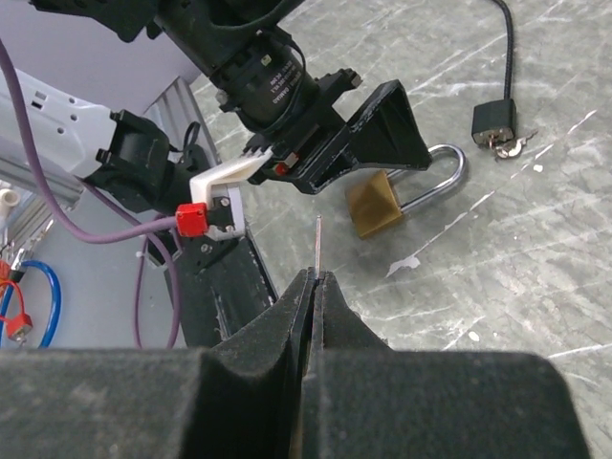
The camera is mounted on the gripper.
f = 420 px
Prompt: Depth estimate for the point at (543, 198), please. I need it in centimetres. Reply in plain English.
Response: From the viewpoint of this photo, the point at (543, 198) is 30.7cm away.

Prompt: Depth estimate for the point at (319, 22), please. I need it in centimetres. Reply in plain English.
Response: From the viewpoint of this photo, the point at (319, 22) is 55.9cm away.

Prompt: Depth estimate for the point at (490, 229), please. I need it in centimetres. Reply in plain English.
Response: From the viewpoint of this photo, the point at (490, 229) is 32.4cm away.

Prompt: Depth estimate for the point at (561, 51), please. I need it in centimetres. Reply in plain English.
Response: From the viewpoint of this photo, the point at (561, 51) is 34.2cm away.

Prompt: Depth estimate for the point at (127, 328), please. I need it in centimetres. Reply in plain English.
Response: From the viewpoint of this photo, the point at (127, 328) is 54.4cm away.

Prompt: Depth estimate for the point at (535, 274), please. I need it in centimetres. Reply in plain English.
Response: From the viewpoint of this photo, the point at (535, 274) is 29.2cm away.

